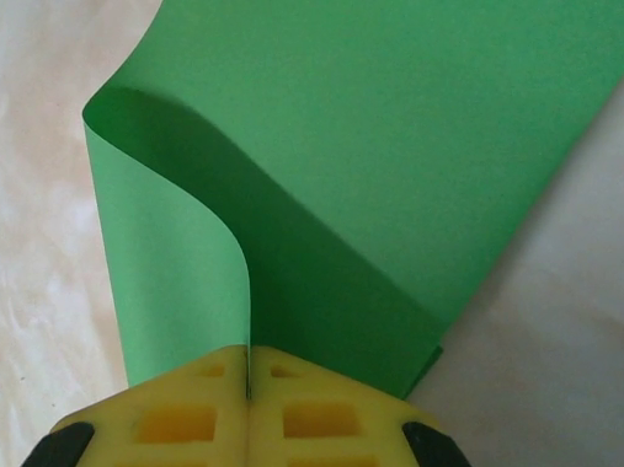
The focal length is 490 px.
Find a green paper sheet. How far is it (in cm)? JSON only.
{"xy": [367, 95], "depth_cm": 9.2}
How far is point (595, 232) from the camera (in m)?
0.074
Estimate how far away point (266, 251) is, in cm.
10.3
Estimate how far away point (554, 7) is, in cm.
7.6
